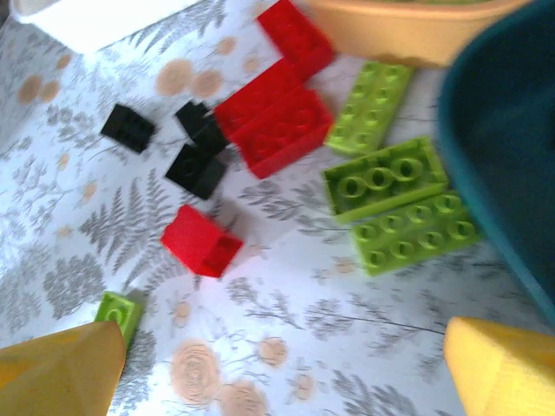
Before grasping, the arm should get the red lego at x=193, y=238 into the image centre. Should the camera yaw left or right?
[A] left
[B] right
Answer: A
I want to add a text label beside the red lego at x=193, y=238 on its side facing the gripper. Should it go to the left or right of the red lego at x=193, y=238?
[A] left
[B] right
Answer: B
When the white tub at x=88, y=26 is dragged toward the photo's centre, which side of it leads, right or left?
[A] right
[B] left
Answer: A
